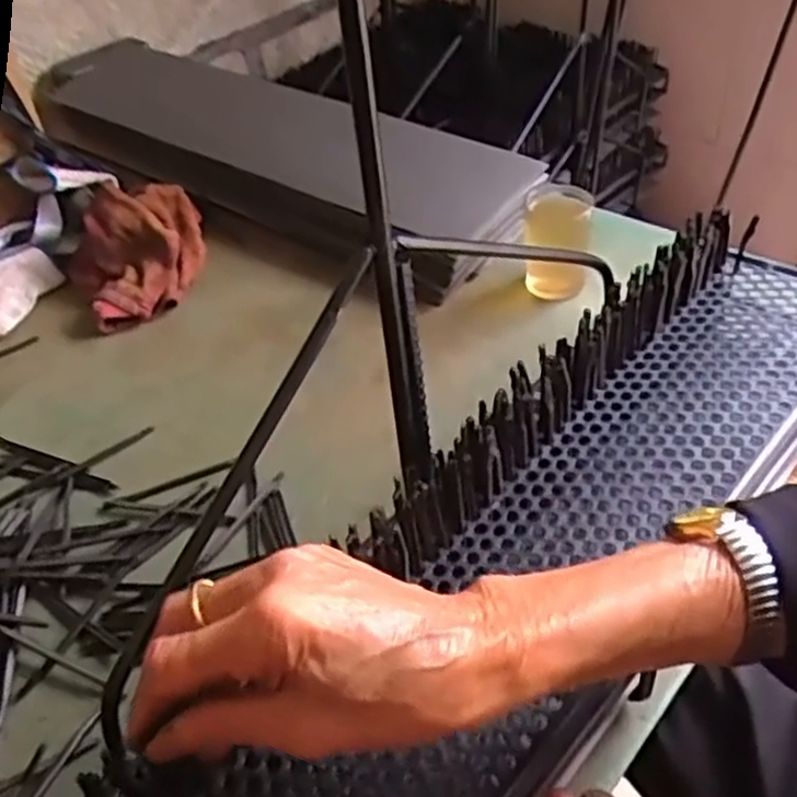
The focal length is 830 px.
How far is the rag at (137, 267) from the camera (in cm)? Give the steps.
Endpoints: (108, 184), (108, 332)
Real size ≈ 14.0 cm
Size in pixels = 332 − 184 = 148 px
Distance = focal length × real size / size in pixels = 830 × 14.0 / 148 = 78.5 cm
